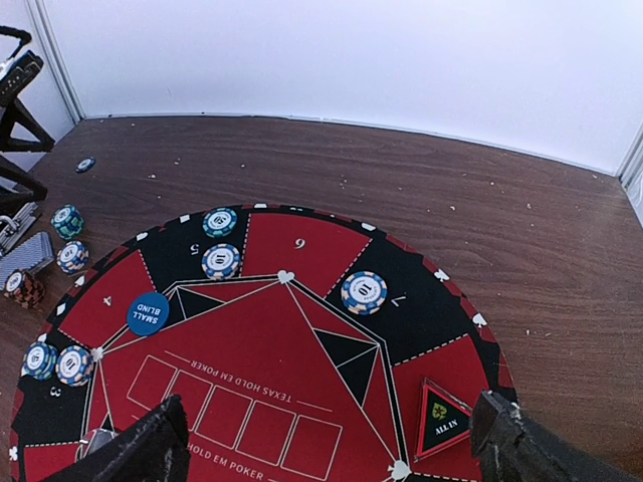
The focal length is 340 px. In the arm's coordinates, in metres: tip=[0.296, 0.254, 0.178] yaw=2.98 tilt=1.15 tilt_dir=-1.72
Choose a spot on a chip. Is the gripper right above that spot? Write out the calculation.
Chip: pixel (365, 290)
Where the gripper would land: (339, 463)
Gap right in the image ≈ 0.027 m
Gap up in the image ≈ 0.148 m
Image right, in the arm's axes = (cos(yaw), sin(yaw)) = (cos(2.98), sin(2.98)) = (-0.987, 0.161)
Image up, in the arm's axes = (-sin(yaw), cos(yaw)) = (-0.161, -0.987)
Move = gap right · image right + gap up · image up = 0.027 · (-0.987, 0.161) + 0.148 · (-0.161, -0.987) = (-0.050, -0.142) m
Target = tip + move = (0.296, 0.254) + (-0.050, -0.142) = (0.246, 0.112) m
Distance to move = √((-0.050)² + (-0.142)²) = 0.151 m
Lined up (within 0.02 m)? 0.151 ≥ 0.02, so no
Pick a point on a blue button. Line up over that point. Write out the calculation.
Blue button: pixel (148, 313)
Where the gripper would land: (339, 463)
Gap right in the image ≈ -0.182 m
Gap up in the image ≈ 0.124 m
Image right, in the arm's axes = (cos(yaw), sin(yaw)) = (cos(2.98), sin(2.98)) = (-0.987, 0.161)
Image up, in the arm's axes = (-sin(yaw), cos(yaw)) = (-0.161, -0.987)
Move = gap right · image right + gap up · image up = -0.182 · (-0.987, 0.161) + 0.124 · (-0.161, -0.987) = (0.160, -0.152) m
Target = tip + move = (0.296, 0.254) + (0.160, -0.152) = (0.456, 0.102) m
Distance to move = √(0.160² + (-0.152)²) = 0.221 m
Already lined up (within 0.02 m)? 0.221 ≥ 0.02, so no
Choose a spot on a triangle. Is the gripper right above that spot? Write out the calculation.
Triangle: pixel (356, 372)
Where the gripper would land: (339, 463)
Gap right in the image ≈ 0.015 m
Gap up in the image ≈ 0.075 m
Image right, in the arm's axes = (cos(yaw), sin(yaw)) = (cos(2.98), sin(2.98)) = (-0.987, 0.161)
Image up, in the arm's axes = (-sin(yaw), cos(yaw)) = (-0.161, -0.987)
Move = gap right · image right + gap up · image up = 0.015 · (-0.987, 0.161) + 0.075 · (-0.161, -0.987) = (-0.027, -0.072) m
Target = tip + move = (0.296, 0.254) + (-0.027, -0.072) = (0.269, 0.182) m
Distance to move = √((-0.027)² + (-0.072)²) = 0.077 m
Lined up (within 0.02 m)? 0.077 ≥ 0.02, so no
